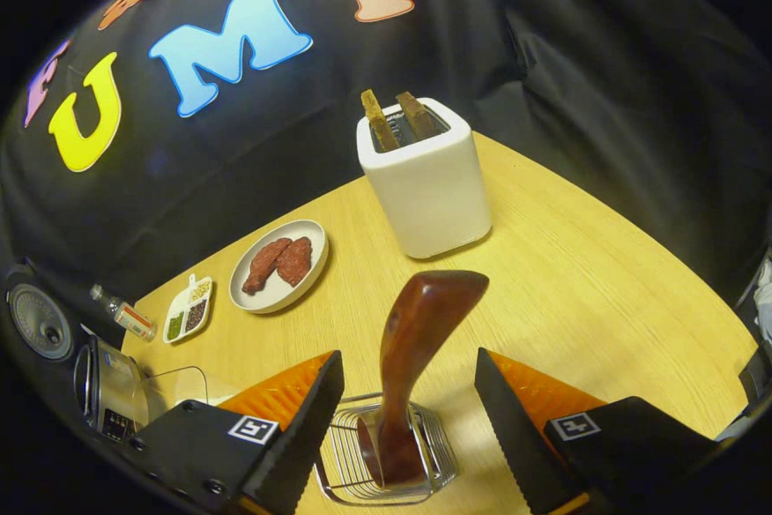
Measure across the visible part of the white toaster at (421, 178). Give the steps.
Real size ≈ 11.4 cm
Endpoints: (376, 193), (476, 160)
Size in pixels = √((476 - 376)² + (193 - 160)²) = 105 px
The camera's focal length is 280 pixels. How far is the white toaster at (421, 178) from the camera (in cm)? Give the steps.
Distance from the camera = focal length · real size / size in pixels = 280 · 11.4 / 105 = 30.4 cm
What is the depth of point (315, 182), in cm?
68.6
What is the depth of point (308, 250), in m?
0.458
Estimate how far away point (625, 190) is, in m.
0.611
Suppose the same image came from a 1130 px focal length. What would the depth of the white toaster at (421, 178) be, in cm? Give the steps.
Distance from the camera = focal length · real size / size in pixels = 1130 · 11.4 / 105 = 122.7 cm
